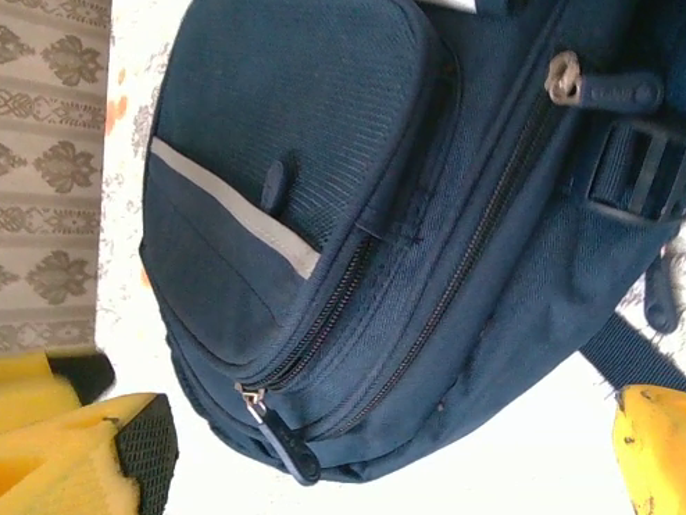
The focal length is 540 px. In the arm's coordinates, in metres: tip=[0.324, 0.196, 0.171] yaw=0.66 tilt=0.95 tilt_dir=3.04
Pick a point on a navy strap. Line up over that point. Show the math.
Navy strap: at (626, 360)
Where the gripper would land: (683, 343)
Error right in the image ≈ -0.021 m
Error up in the image ≈ -0.008 m
Image right, in the arm's axes = (cos(yaw), sin(yaw)) = (cos(0.66), sin(0.66)) = (0.790, 0.613)
Image up, in the arm's axes = (-sin(yaw), cos(yaw)) = (-0.613, 0.790)
Move = error right × image right + error up × image up = -0.021 × (0.790, 0.613) + (-0.008) × (-0.613, 0.790) = (-0.012, -0.019) m
Goal = tip + move = (0.324, 0.196) + (-0.012, -0.019) = (0.312, 0.177) m
Length of the move = √((-0.012)² + (-0.019)²) = 0.022 m
Lined up already (within 0.02 m)? 0.022 ≥ 0.02, so no
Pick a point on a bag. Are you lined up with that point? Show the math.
Bag: at (411, 195)
Where the gripper would land: (683, 343)
Error right in the image ≈ -0.052 m
Error up in the image ≈ 0.053 m
Image right, in the arm's axes = (cos(yaw), sin(yaw)) = (cos(0.66), sin(0.66)) = (0.790, 0.613)
Image up, in the arm's axes = (-sin(yaw), cos(yaw)) = (-0.613, 0.790)
Move = error right × image right + error up × image up = -0.052 × (0.790, 0.613) + 0.053 × (-0.613, 0.790) = (-0.074, 0.010) m
Goal = tip + move = (0.324, 0.196) + (-0.074, 0.010) = (0.250, 0.206) m
Length of the move = √((-0.074)² + 0.010²) = 0.075 m
Lined up (within 0.02 m)? 0.075 ≥ 0.02, so no
